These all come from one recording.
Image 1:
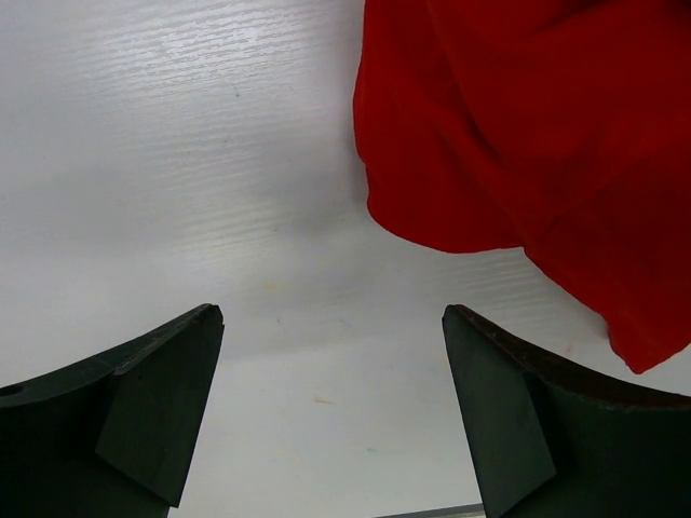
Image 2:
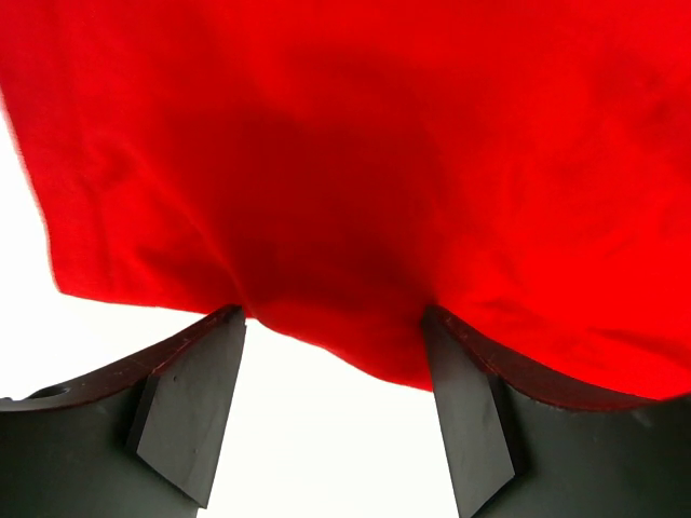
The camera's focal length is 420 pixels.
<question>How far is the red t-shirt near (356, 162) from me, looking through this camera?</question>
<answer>4.8 in.</answer>
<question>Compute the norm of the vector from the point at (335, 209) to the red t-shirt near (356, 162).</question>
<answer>0.6 in.</answer>
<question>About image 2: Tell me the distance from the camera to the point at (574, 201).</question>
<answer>4.9 in.</answer>
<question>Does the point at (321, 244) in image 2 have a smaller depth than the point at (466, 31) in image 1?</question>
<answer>Nope.</answer>
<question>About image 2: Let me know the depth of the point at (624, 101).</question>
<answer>4.4 in.</answer>
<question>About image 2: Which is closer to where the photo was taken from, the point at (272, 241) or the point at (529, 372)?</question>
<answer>The point at (529, 372).</answer>
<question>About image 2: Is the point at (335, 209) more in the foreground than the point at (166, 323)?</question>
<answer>Yep.</answer>
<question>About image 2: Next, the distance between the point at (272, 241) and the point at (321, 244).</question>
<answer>0.6 in.</answer>
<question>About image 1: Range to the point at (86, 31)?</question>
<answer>6.5 in.</answer>
